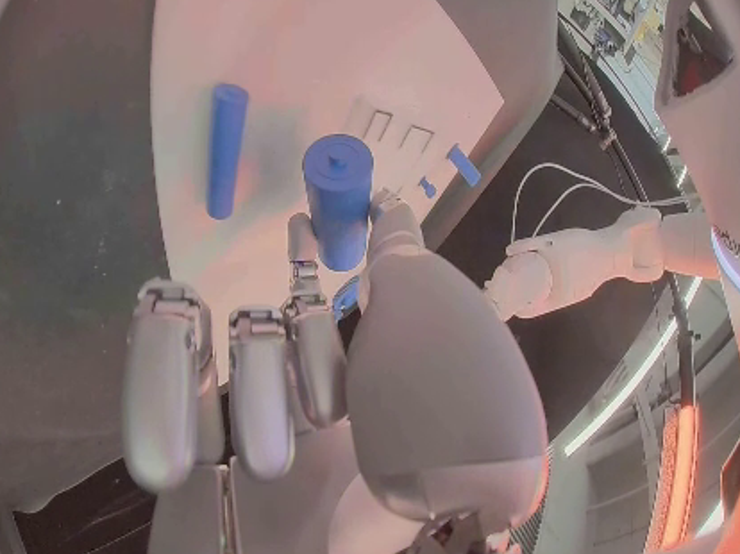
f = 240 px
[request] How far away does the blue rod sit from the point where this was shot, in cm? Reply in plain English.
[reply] Along the camera's viewing axis, the blue rod is 8.4 centimeters out.
